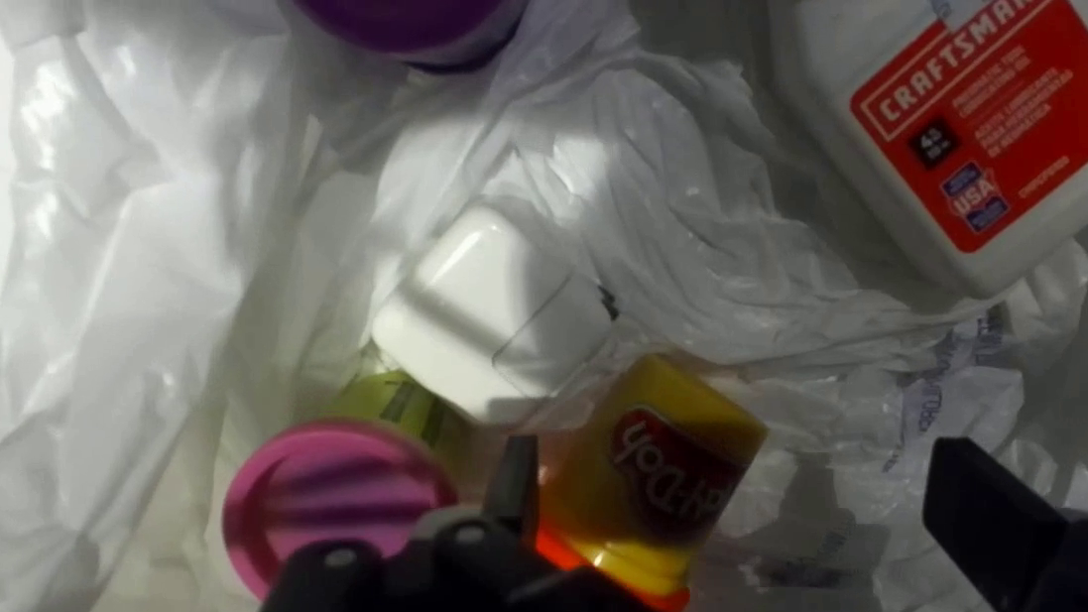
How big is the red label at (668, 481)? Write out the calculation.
Real size ≈ 3.1 cm
Edge pixels: (610, 444), (719, 514)
Apparent size = √((719 - 610)² + (514 - 444)²) = 130 px
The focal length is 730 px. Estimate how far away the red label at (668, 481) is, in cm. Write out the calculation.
Depth = focal length · real size / apparent size = 730 · 3.1 / 130 = 17.4 cm
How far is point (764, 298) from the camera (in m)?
0.192
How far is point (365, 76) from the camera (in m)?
0.171
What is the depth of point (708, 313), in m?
0.193
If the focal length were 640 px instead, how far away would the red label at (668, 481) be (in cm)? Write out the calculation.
Depth = focal length · real size / apparent size = 640 · 3.1 / 130 = 15.3 cm
